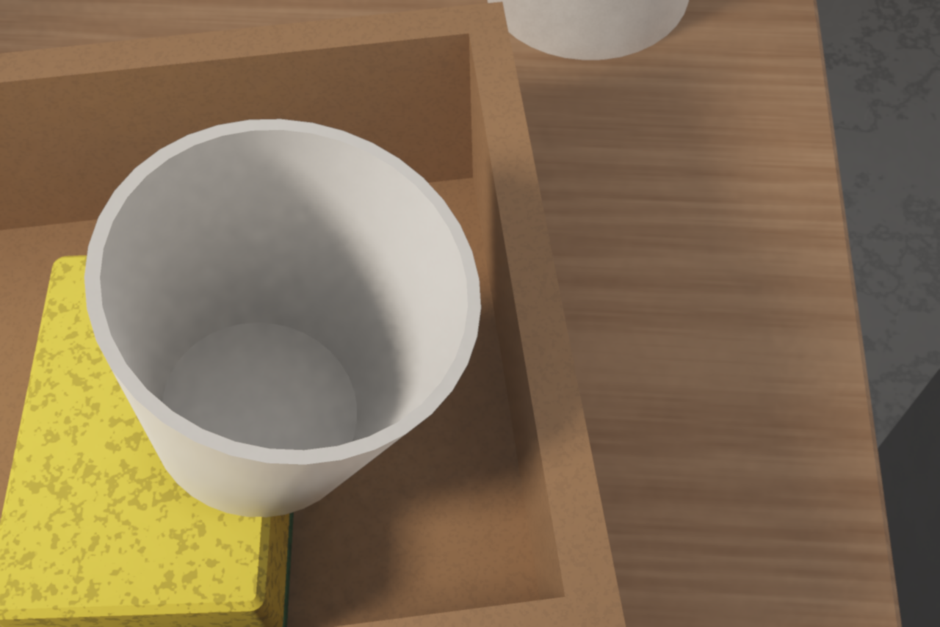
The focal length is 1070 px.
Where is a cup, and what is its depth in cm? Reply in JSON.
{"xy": [279, 307], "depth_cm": 30.4}
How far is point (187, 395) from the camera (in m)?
0.29
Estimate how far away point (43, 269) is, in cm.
37.3
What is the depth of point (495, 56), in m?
0.32
